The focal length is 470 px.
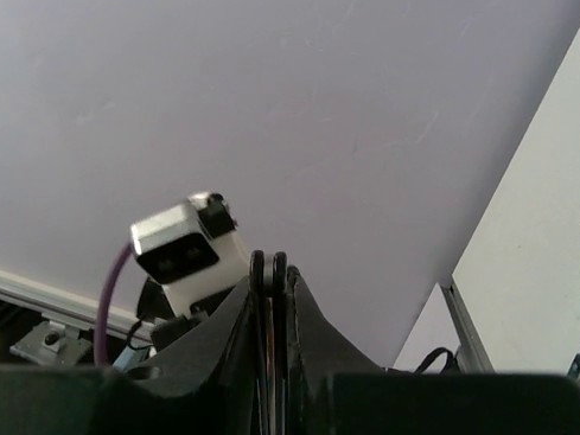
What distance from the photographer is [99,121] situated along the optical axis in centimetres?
82.6

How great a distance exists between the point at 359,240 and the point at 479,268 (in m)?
0.219

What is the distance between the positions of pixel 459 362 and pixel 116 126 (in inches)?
27.02

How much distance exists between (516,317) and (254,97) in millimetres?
515

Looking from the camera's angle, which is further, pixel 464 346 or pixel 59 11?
pixel 59 11

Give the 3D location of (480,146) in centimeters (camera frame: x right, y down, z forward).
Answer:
(31.5, -11.7, 76.4)

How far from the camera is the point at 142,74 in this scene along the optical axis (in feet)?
2.585

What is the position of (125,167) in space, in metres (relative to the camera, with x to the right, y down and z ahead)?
(-0.301, -0.091, 0.853)

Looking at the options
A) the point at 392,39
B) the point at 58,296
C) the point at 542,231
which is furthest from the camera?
the point at 58,296

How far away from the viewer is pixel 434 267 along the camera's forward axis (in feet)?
2.794

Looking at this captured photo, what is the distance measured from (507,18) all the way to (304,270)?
0.534 m

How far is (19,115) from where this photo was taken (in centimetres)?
84.1

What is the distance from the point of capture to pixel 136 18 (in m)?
0.756

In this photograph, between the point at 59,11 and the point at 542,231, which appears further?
the point at 59,11

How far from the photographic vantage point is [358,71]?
746mm

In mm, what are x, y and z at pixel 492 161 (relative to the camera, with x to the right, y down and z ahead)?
(338, -93, 770)

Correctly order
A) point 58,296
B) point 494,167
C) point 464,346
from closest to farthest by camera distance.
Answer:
1. point 464,346
2. point 494,167
3. point 58,296

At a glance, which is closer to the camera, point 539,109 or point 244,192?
point 539,109

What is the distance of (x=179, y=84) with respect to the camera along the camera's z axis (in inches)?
30.99

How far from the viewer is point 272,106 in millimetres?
782

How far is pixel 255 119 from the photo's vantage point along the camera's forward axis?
31.21 inches

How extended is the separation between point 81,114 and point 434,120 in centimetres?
60.9

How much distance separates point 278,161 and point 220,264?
1.775 feet
